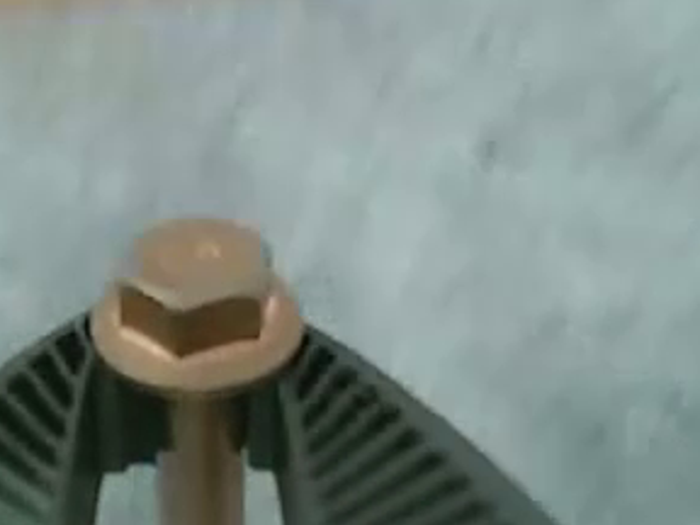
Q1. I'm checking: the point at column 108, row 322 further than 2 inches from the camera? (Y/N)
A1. Y

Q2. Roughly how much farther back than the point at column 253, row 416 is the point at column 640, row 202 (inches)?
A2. 10.2

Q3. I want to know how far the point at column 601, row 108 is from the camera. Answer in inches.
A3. 15.1

